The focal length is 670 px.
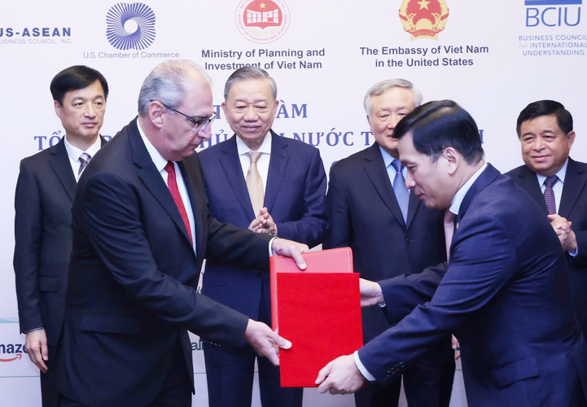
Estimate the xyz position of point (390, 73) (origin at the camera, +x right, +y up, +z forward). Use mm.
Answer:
(554, 742, 3836)

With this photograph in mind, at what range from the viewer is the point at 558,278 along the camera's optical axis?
197 cm

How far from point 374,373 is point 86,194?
105 centimetres

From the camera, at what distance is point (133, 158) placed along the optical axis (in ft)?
7.07

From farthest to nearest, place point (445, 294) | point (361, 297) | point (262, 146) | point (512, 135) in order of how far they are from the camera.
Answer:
point (512, 135) → point (262, 146) → point (361, 297) → point (445, 294)

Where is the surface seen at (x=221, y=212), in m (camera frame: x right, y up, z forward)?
(-0.32, -0.04, 2.99)

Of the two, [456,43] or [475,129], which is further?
[456,43]

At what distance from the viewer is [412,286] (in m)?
2.53

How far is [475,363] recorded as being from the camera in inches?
79.0

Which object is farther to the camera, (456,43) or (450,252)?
(456,43)

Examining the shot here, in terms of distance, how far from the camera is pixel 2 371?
154 inches

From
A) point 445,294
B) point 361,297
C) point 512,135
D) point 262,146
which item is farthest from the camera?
point 512,135

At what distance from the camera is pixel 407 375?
295 centimetres

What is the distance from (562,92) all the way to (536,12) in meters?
0.48

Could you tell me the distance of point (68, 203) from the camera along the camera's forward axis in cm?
300

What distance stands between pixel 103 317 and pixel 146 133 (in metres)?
0.61

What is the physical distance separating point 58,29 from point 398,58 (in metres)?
1.94

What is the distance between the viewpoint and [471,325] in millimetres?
2047

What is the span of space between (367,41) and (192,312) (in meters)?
2.22

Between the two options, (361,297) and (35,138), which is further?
(35,138)

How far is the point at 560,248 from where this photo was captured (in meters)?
2.00

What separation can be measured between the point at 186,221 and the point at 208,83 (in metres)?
0.46

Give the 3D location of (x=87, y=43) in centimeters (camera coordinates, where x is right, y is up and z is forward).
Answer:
(-117, 91, 385)
